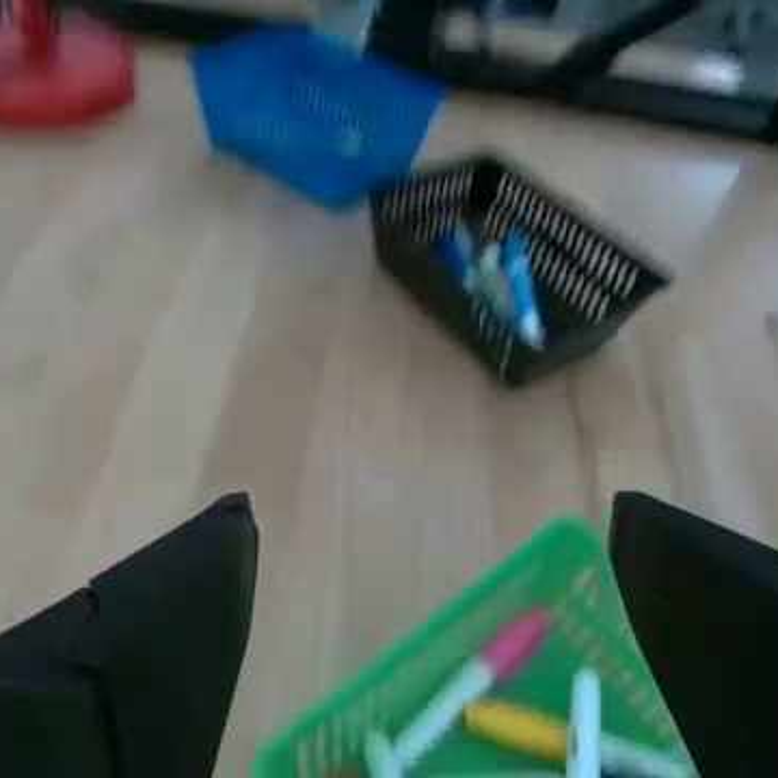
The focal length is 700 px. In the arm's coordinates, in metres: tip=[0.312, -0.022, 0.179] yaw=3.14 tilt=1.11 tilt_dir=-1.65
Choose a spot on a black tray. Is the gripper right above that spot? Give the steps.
Black tray: pixel (521, 264)
Spot straight below the gripper: below the picture
Error right in the picture ~ 0.105 m
Error up in the picture ~ 0.282 m
Picture right, in the arm's axes = (cos(yaw), sin(yaw)) = (cos(3.14), sin(3.14)) = (-1.000, 0.002)
Picture up, in the arm's axes = (-sin(yaw), cos(yaw)) = (-0.002, -1.000)
Move = error right * picture right + error up * picture up = 0.105 * (-1.000, 0.002) + 0.282 * (-0.002, -1.000) = (-0.106, -0.282) m
Target = tip + move = (0.312, -0.022) + (-0.106, -0.282) = (0.206, -0.304) m
Length of the move = sqrt((-0.106)**2 + (-0.282)**2) = 0.301 m
Lined up (within 0.02 m)? 0.301 >= 0.02, so no
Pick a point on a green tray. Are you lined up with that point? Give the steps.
Green tray: pixel (532, 671)
Spot straight below the gripper: below the picture
Error right in the picture ~ 0.082 m
Error up in the picture ~ 0.049 m
Picture right, in the arm's axes = (cos(yaw), sin(yaw)) = (cos(3.14), sin(3.14)) = (-1.000, 0.002)
Picture up, in the arm's axes = (-sin(yaw), cos(yaw)) = (-0.002, -1.000)
Move = error right * picture right + error up * picture up = 0.082 * (-1.000, 0.002) + 0.049 * (-0.002, -1.000) = (-0.082, -0.049) m
Target = tip + move = (0.312, -0.022) + (-0.082, -0.049) = (0.230, -0.071) m
Length of the move = sqrt((-0.082)**2 + (-0.049)**2) = 0.096 m
Lined up (within 0.02 m)? 0.096 >= 0.02, so no
